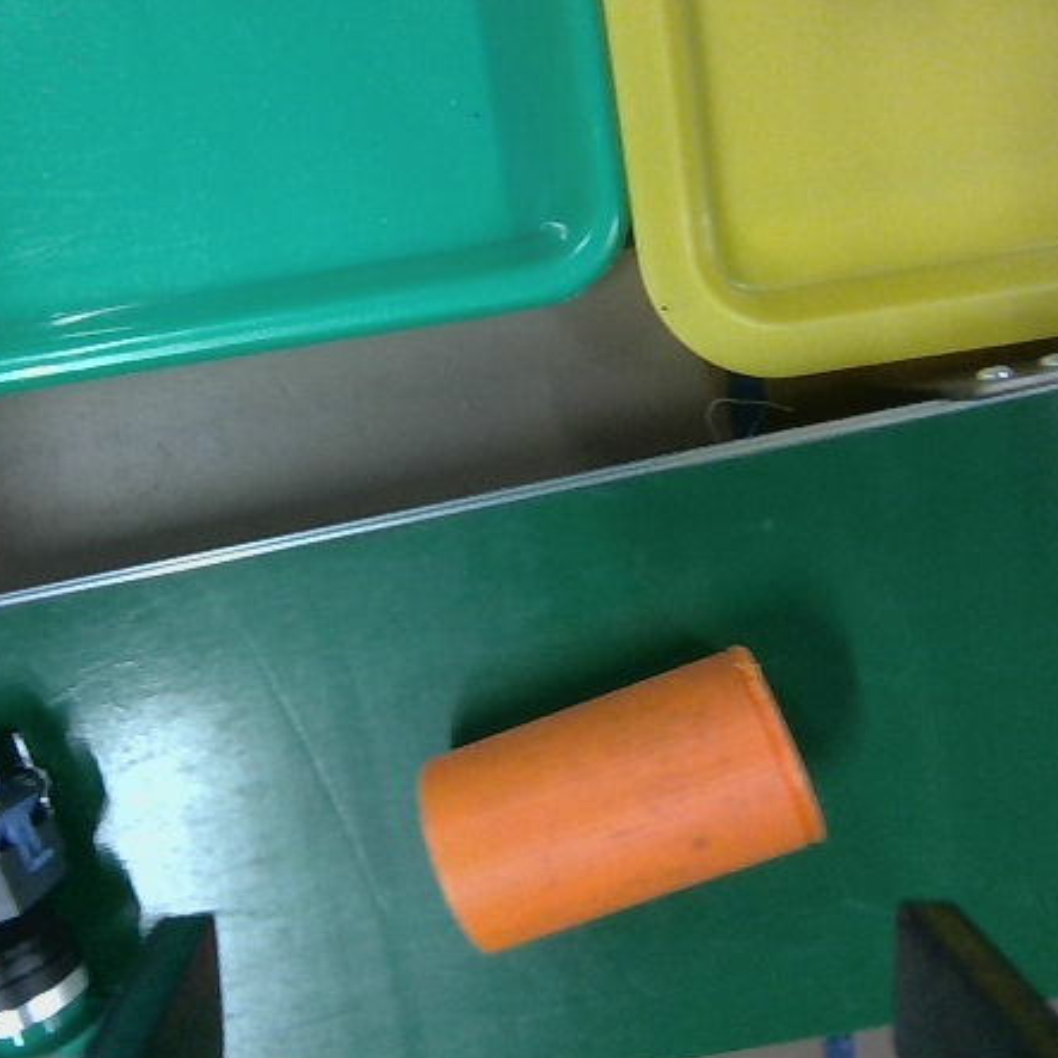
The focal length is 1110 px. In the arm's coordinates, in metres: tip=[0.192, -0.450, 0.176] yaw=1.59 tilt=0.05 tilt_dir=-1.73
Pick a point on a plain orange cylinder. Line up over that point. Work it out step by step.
Plain orange cylinder: pixel (650, 789)
Going straight down, the gripper lands at: (543, 754)
Error right in the picture ≈ 0.023 m
Error up in the picture ≈ -0.005 m
Picture right, in the arm's axes = (cos(yaw), sin(yaw)) = (cos(1.59), sin(1.59)) = (-0.019, 1.000)
Picture up, in the arm's axes = (-sin(yaw), cos(yaw)) = (-1.000, -0.019)
Move = error right · picture right + error up · picture up = 0.023 · (-0.019, 1.000) + (-0.005) · (-1.000, -0.019) = (0.005, 0.023) m
Goal = tip + move = (0.192, -0.450) + (0.005, 0.023) = (0.197, -0.427) m
Distance to move = √(0.005² + 0.023²) = 0.024 m
Lined up before moving (within 0.02 m)? 0.024 ≥ 0.02, so no
